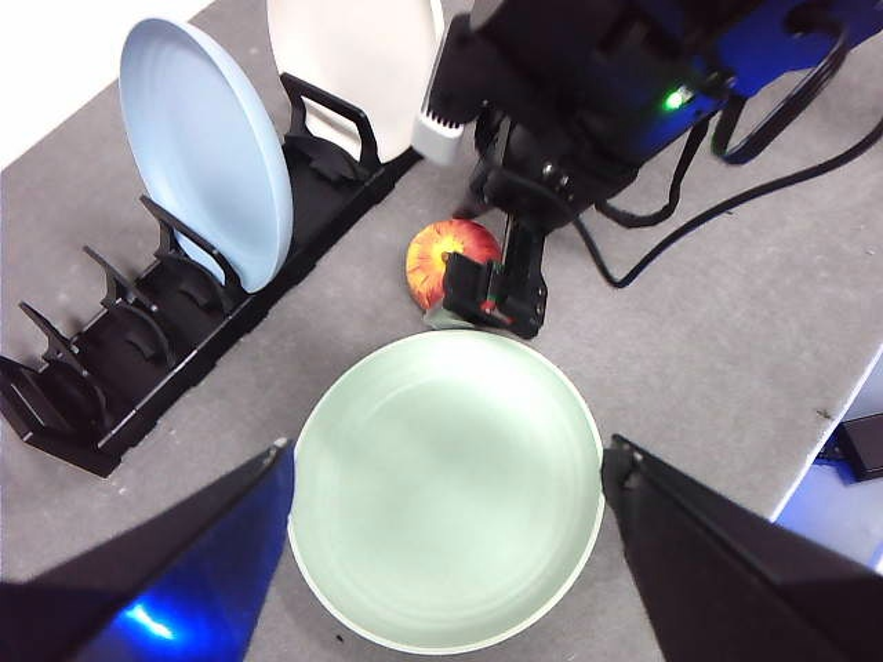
the apple separation from fingertips: 31.4 centimeters
EE-frame delta to the plate at pixel (446, 520): 0.3 centimeters left, 18.0 centimeters down and 21.7 centimeters forward
